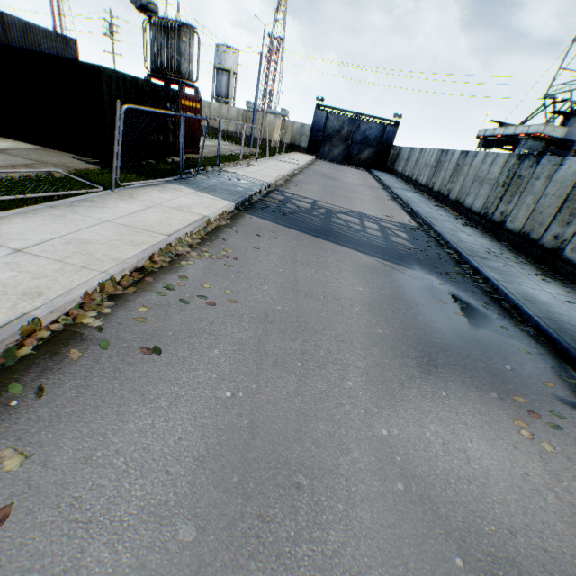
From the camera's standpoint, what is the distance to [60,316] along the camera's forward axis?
11.7 feet

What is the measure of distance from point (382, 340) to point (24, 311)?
469 centimetres

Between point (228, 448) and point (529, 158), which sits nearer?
point (228, 448)

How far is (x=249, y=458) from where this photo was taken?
2535 mm

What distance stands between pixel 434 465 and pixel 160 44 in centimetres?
2330

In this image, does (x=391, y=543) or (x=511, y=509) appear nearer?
(x=391, y=543)

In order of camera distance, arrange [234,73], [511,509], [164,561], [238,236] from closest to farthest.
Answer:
1. [164,561]
2. [511,509]
3. [238,236]
4. [234,73]

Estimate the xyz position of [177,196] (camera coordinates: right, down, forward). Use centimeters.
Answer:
(-332, -275, 866)

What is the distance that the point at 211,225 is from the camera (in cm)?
752

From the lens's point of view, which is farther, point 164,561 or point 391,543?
point 391,543

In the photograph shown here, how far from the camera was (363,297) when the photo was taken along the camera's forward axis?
569 centimetres

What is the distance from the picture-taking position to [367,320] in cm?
495

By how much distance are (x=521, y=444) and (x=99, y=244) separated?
6704 mm

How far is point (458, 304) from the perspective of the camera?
6.28m

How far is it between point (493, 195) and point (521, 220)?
118 inches

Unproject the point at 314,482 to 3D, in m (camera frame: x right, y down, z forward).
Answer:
(0.23, 1.67, 2.46)

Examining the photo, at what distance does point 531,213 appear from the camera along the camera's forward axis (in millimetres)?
11039

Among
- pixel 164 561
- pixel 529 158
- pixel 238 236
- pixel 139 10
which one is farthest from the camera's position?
pixel 139 10

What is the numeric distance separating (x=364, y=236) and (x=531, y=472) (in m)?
7.59

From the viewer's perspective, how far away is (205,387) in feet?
10.2

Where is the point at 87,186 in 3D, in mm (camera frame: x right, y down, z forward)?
(-5438, -2749, 7820)

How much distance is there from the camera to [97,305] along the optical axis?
3.92 meters

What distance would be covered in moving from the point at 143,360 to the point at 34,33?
1452 inches
